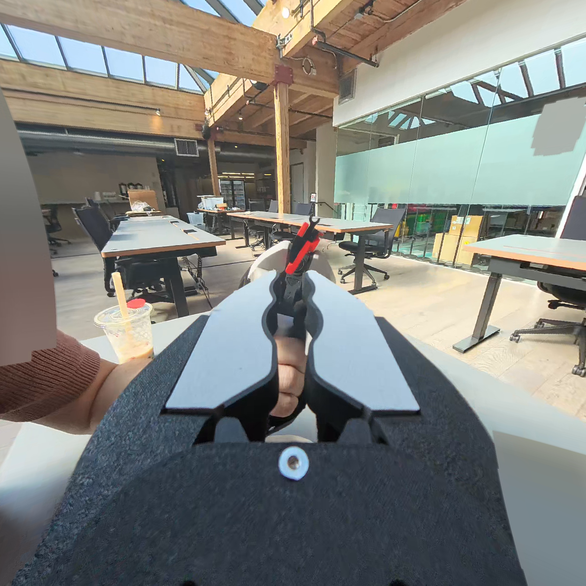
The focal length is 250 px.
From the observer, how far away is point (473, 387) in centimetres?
45.2

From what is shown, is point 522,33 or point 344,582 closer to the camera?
point 344,582

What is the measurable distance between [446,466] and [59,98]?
7916 millimetres

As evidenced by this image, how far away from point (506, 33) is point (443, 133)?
3.263 ft

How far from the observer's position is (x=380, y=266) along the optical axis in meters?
3.867

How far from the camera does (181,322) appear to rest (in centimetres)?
69.9

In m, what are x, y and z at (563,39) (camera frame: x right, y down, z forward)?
(2.606, -2.444, 2.371)

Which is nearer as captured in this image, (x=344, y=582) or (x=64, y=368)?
(x=344, y=582)

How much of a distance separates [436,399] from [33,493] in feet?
1.564

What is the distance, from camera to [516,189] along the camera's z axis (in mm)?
2923

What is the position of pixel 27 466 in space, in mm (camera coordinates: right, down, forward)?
(-355, 233, 329)

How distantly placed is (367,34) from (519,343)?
4.977 meters

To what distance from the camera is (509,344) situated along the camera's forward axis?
1813 millimetres

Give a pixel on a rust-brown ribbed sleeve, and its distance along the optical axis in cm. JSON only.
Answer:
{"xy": [41, 377], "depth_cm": 26.7}

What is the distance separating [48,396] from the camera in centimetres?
27.6

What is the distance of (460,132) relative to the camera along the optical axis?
3296mm

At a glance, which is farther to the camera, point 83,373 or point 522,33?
point 522,33

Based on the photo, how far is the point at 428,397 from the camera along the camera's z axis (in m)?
0.066
